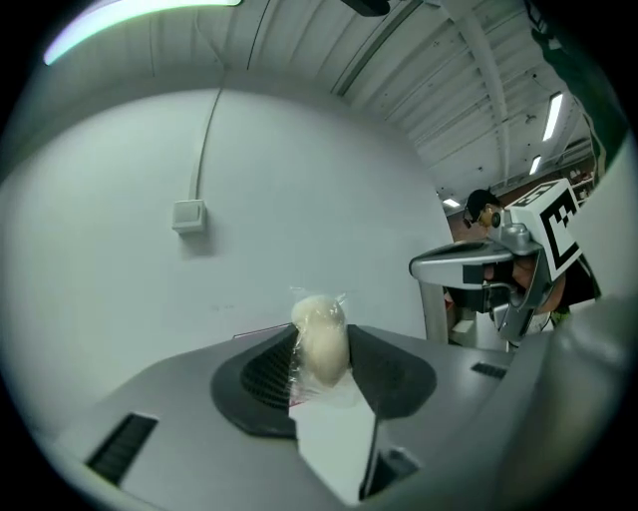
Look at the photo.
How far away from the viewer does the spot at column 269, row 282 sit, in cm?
Around 43.2 cm.
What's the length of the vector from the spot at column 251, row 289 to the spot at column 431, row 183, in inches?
About 72.9 in apart.
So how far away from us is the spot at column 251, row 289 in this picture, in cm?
Its depth is about 40.4 cm.
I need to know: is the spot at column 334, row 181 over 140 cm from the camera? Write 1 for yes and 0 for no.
0
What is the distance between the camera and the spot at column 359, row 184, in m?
Approximately 0.710 m.
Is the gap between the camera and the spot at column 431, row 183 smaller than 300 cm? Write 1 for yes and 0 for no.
1
